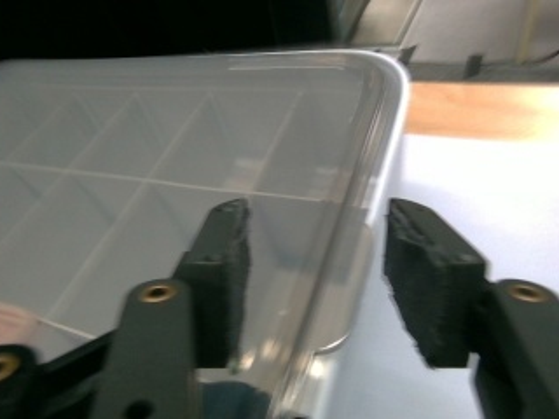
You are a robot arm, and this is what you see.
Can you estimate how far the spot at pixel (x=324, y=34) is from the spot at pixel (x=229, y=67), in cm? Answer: 125.0 cm
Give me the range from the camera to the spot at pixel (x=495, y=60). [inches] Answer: 52.2 in
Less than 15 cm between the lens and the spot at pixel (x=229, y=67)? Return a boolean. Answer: false
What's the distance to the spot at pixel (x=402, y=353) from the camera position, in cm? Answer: 16.5 cm
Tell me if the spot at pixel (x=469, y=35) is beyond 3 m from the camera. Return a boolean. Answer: false
